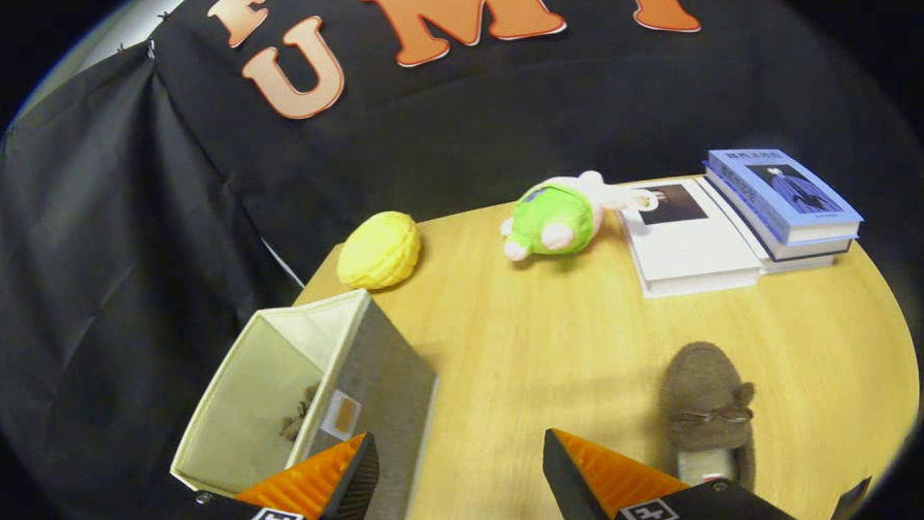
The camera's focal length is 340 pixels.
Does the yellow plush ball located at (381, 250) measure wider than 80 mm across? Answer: yes
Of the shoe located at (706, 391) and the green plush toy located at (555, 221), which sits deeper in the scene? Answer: It would be the green plush toy.
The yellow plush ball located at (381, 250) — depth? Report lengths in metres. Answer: I'd say 0.555 m.
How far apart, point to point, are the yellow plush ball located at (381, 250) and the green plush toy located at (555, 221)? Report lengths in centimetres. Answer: Roughly 29.5 cm in a straight line.
